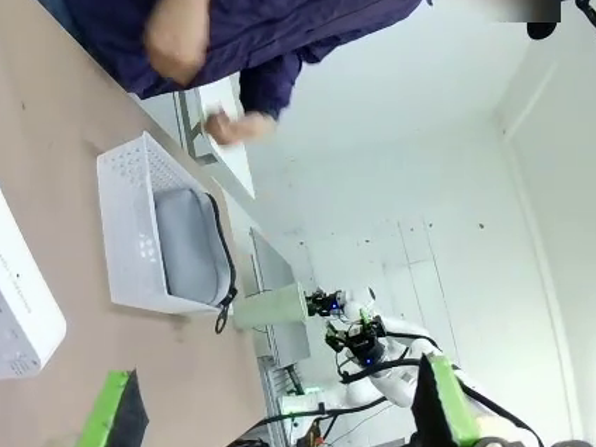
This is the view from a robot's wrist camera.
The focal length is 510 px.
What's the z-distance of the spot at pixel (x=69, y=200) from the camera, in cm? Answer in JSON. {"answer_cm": 52.1}
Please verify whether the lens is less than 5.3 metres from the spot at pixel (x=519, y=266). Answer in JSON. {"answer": true}
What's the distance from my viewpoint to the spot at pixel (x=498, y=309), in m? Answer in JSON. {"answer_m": 2.884}
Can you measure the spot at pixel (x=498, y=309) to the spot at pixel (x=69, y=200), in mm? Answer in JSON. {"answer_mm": 2828}
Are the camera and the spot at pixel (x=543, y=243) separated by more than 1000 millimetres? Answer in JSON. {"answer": true}
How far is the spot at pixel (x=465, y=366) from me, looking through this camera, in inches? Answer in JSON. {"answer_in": 111.9}
